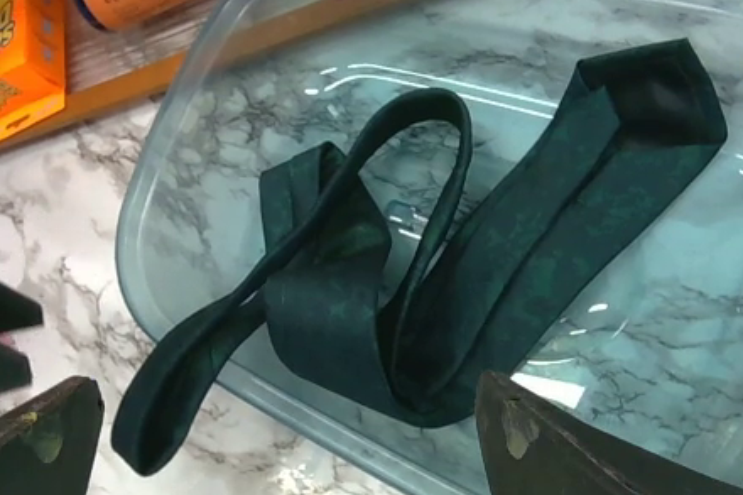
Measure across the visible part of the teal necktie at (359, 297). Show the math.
Actual size ≈ 33.6 cm
Opposite edges: (111, 436), (716, 98)
Size in the image = √((716 - 111)² + (436 - 98)²) = 693 px
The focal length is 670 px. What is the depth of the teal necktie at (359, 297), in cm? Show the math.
Distance from the camera = focal length · actual size / size in the image = 670 · 33.6 / 693 = 32.5 cm
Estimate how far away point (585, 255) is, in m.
0.333
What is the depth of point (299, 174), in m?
0.409
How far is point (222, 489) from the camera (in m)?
0.419
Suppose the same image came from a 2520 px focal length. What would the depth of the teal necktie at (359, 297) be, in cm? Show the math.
Distance from the camera = focal length · actual size / size in the image = 2520 · 33.6 / 693 = 122.2 cm
